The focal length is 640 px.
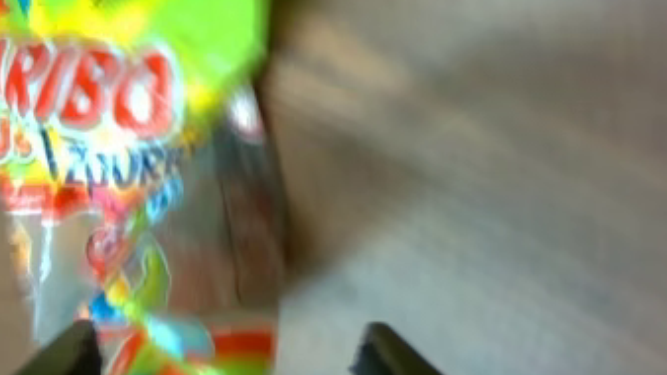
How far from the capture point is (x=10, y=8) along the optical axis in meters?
0.190

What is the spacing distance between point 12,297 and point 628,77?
25.4 centimetres

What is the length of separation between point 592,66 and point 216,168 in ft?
0.321

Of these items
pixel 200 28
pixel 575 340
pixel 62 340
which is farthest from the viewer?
pixel 575 340

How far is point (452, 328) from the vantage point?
0.195 metres

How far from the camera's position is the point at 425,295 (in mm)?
195

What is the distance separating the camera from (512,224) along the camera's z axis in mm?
178

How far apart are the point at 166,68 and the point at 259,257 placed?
0.060 metres

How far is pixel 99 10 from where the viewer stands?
17.3 cm

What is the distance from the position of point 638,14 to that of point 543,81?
0.95 inches

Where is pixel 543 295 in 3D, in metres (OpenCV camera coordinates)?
(0.053, 0.027, 0.182)

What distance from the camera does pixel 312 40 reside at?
0.179m

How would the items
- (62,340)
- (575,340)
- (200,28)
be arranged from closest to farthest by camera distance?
(62,340), (200,28), (575,340)

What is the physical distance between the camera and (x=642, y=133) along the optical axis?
158 millimetres

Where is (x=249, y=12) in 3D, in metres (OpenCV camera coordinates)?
(-0.021, -0.044, 0.158)

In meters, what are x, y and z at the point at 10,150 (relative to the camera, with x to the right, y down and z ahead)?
(-0.106, -0.011, 0.198)

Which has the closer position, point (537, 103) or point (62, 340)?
point (62, 340)

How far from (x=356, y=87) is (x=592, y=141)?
5.9cm

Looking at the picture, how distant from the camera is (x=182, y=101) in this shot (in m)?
0.171

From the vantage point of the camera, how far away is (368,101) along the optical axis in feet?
0.591

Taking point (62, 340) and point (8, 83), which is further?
point (8, 83)

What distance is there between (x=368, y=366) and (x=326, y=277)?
0.115m
